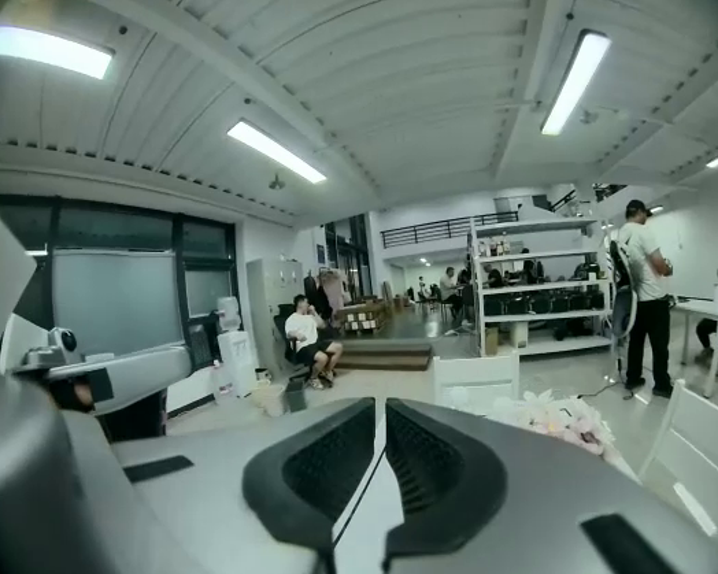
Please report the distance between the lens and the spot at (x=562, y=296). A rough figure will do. Depth: 202 cm.
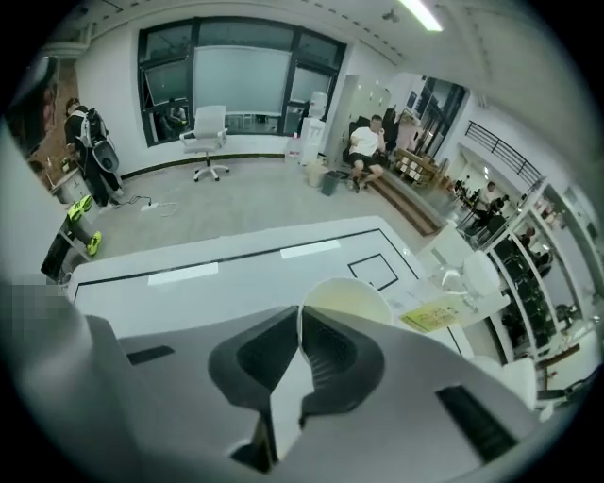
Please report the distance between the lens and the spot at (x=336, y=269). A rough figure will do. Depth: 25 cm.
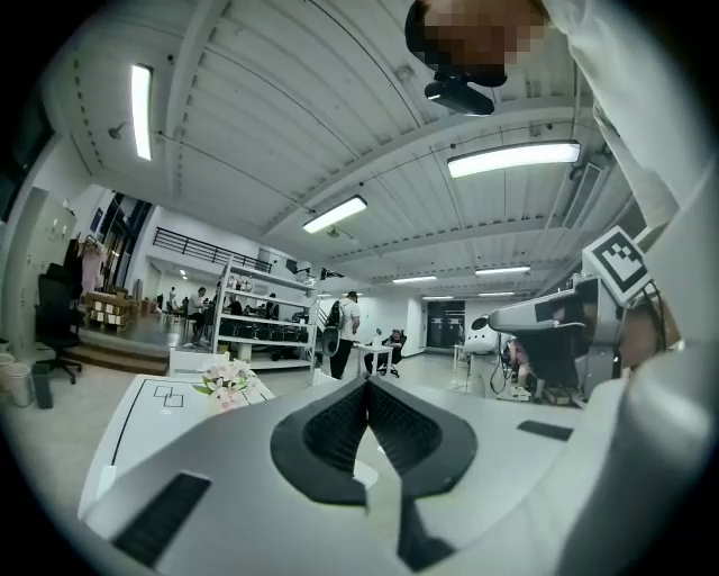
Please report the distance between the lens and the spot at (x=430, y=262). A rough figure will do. Depth: 421 cm.
